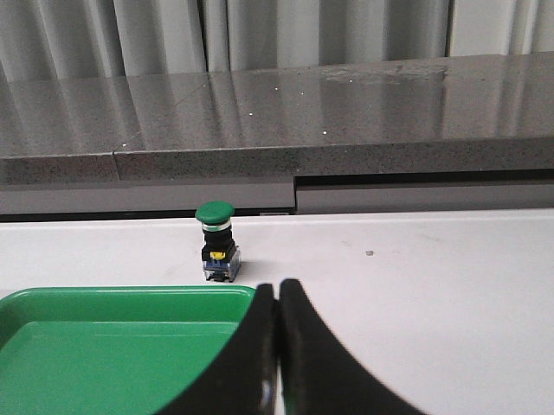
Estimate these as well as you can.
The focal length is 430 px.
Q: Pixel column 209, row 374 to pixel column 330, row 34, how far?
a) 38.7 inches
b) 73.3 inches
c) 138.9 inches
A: a
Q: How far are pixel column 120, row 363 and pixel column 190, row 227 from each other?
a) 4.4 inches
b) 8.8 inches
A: b
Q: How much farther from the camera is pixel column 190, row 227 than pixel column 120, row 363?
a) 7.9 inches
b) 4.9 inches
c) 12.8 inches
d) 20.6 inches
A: a
